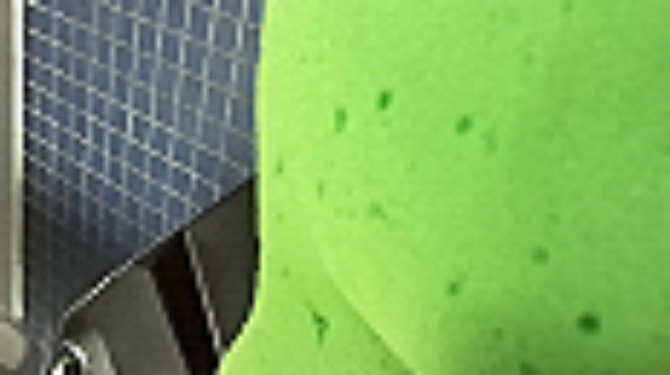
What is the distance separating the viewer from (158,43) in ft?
2.677

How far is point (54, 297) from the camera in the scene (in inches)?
47.08

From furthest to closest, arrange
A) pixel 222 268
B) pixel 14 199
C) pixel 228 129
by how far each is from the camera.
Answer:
1. pixel 14 199
2. pixel 228 129
3. pixel 222 268

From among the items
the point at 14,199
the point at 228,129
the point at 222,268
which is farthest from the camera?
the point at 14,199

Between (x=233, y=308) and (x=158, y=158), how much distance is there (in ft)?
1.559

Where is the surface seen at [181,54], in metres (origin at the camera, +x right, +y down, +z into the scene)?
(-0.236, -0.207, 0.794)

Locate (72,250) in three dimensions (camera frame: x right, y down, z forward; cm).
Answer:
(-54.4, 13.1, 110.8)

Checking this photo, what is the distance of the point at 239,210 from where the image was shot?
0.465m

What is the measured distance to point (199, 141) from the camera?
821mm

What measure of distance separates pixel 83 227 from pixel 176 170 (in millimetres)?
325

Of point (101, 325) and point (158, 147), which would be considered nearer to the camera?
point (101, 325)

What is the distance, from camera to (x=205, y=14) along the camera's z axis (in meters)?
0.748

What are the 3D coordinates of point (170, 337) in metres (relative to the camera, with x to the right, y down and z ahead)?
(-0.151, 0.138, 0.489)

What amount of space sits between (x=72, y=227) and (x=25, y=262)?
0.782ft

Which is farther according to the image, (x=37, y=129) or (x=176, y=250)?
(x=37, y=129)

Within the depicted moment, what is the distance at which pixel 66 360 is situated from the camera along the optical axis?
571 millimetres

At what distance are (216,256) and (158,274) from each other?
0.191 ft

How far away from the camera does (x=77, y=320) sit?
58.1cm

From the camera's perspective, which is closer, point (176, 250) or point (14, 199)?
point (176, 250)

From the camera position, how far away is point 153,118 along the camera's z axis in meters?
0.868

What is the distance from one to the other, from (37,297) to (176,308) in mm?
923

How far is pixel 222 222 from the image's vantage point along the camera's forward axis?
0.483 m

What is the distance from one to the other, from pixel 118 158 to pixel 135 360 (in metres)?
0.513
